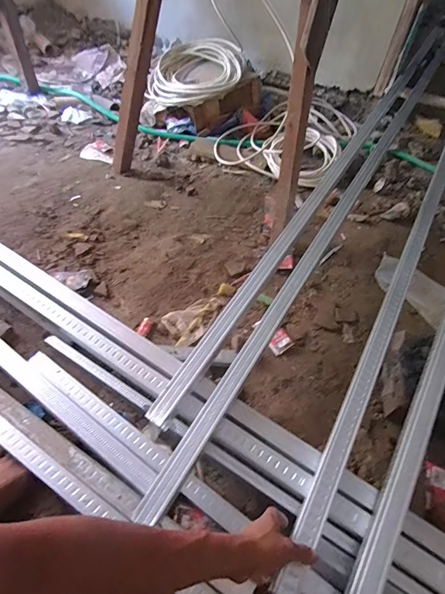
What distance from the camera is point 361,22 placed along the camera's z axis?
1.42 metres

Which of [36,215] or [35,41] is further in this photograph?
[35,41]

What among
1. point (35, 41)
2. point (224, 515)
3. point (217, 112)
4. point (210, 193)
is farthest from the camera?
point (35, 41)

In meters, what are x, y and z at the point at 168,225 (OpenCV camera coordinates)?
(-0.162, -0.218, 1.128)

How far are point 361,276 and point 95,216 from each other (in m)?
0.81

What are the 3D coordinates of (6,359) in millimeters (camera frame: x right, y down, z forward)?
(-436, 126, 752)

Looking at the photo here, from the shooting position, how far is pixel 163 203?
1208 mm

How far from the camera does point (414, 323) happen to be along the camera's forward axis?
3.138 feet

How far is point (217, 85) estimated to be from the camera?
4.701ft

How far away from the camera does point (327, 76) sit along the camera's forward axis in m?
1.58

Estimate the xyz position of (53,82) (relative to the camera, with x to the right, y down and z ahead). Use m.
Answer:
(-0.770, -0.978, 1.714)

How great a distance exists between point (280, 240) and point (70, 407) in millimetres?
575

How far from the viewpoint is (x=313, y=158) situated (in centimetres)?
142.1

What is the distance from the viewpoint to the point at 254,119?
1520 millimetres

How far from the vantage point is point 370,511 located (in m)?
0.57

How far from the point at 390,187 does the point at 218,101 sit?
72.4 centimetres

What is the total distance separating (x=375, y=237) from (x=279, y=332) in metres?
0.50

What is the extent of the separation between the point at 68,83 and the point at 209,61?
67.1 cm

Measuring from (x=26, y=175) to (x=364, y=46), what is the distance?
4.446 feet

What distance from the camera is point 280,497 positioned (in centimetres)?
59.1

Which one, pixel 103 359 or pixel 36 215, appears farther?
pixel 36 215

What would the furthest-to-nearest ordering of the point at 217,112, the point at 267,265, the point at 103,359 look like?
the point at 217,112, the point at 267,265, the point at 103,359

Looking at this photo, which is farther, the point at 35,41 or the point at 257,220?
the point at 35,41
